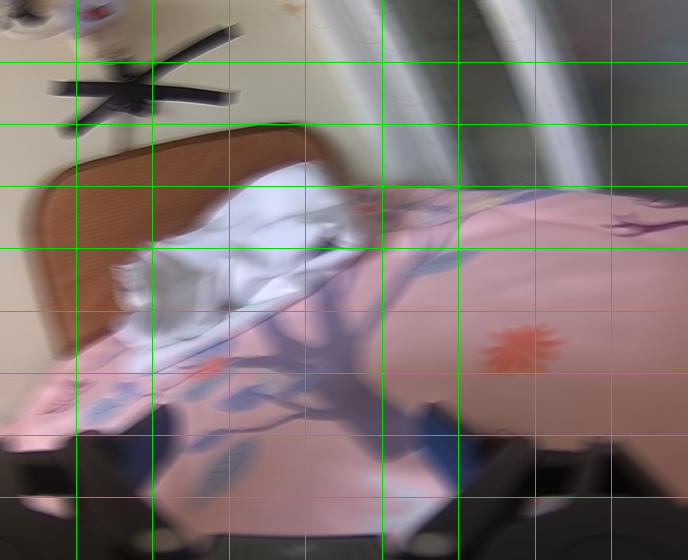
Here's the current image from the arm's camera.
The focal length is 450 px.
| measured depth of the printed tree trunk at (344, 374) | 8.9 inches |
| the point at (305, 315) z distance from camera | 12.0 inches |
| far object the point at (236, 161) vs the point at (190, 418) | The point at (236, 161) |
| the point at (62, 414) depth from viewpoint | 13.3 inches |
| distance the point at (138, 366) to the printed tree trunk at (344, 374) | 7.1 inches |
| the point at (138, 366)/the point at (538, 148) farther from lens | The point at (538, 148) |
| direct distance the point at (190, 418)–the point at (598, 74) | 15.5 inches |
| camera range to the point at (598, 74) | 11.9 inches |
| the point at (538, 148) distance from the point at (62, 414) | 21.1 inches |
